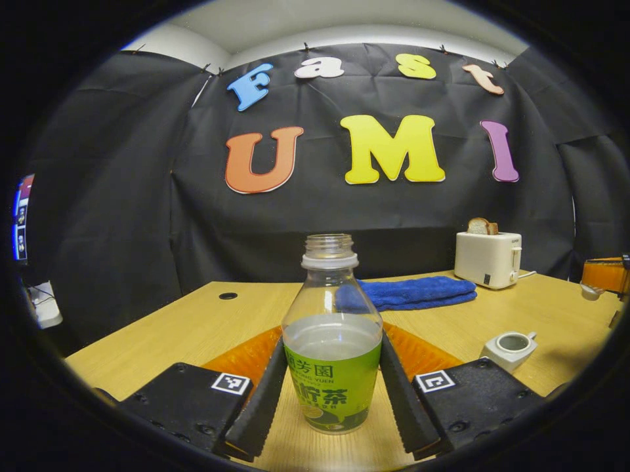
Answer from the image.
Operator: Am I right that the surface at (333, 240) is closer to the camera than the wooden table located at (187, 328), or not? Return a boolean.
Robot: True
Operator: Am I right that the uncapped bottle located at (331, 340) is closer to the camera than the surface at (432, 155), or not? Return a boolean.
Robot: True
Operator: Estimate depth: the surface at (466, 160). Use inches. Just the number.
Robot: 23
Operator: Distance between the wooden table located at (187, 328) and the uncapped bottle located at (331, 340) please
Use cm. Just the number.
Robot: 37
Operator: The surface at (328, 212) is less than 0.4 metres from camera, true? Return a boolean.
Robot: False
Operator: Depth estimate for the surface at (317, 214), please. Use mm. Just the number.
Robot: 636
